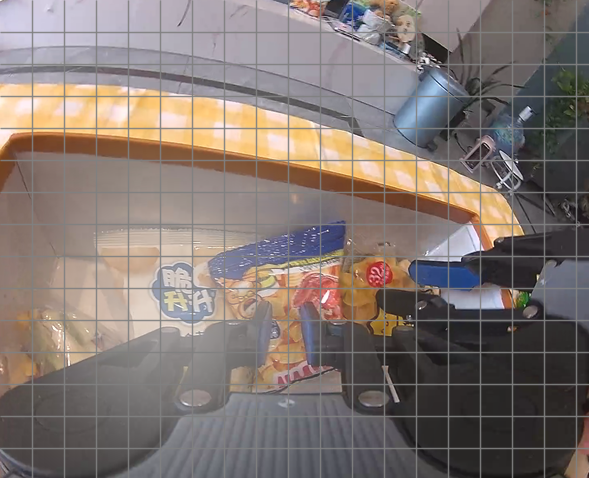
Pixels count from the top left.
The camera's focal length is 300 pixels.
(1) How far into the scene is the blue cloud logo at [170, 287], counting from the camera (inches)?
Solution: 6.0 inches
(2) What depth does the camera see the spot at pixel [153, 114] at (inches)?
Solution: 11.4 inches
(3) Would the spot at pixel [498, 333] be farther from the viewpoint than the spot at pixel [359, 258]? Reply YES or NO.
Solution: NO
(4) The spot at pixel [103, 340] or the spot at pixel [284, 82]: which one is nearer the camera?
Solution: The spot at pixel [103, 340]
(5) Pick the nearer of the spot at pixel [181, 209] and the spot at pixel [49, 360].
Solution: The spot at pixel [49, 360]
